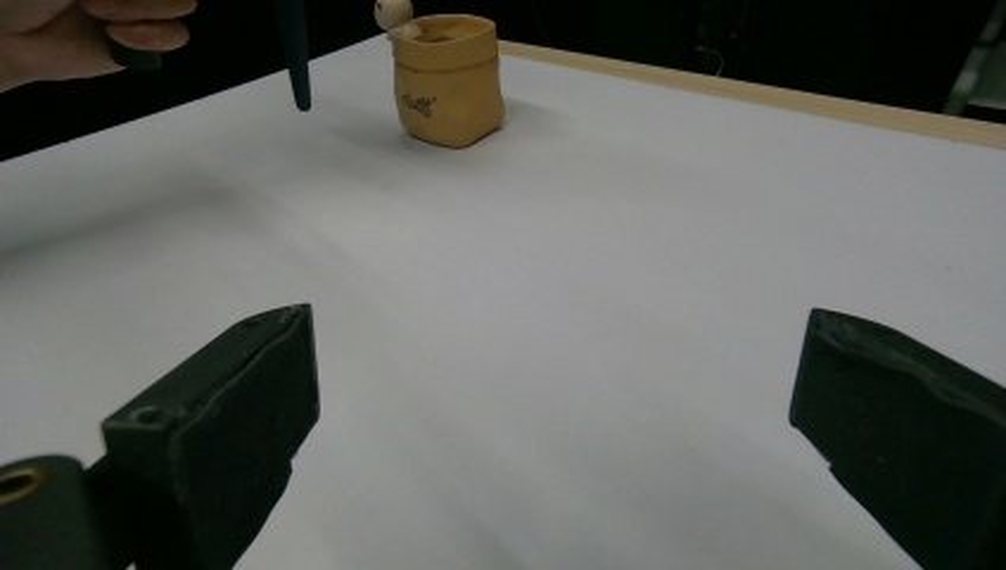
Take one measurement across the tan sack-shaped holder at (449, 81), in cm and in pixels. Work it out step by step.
Actual span ~ 7.9 cm
Opposite edges: (394, 87), (500, 75)
Span in the image = sqrt((500 - 394)**2 + (87 - 75)**2) = 107 px
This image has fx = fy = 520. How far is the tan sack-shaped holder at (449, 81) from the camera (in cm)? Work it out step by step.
Distance from the camera = focal length * actual span / span in the image = 520 * 7.9 / 107 = 38.4 cm
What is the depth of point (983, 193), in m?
0.284
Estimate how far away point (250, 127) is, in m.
0.459
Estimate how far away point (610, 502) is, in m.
0.175
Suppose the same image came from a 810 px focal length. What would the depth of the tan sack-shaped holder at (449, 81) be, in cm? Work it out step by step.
Distance from the camera = focal length * actual span / span in the image = 810 * 7.9 / 107 = 59.8 cm
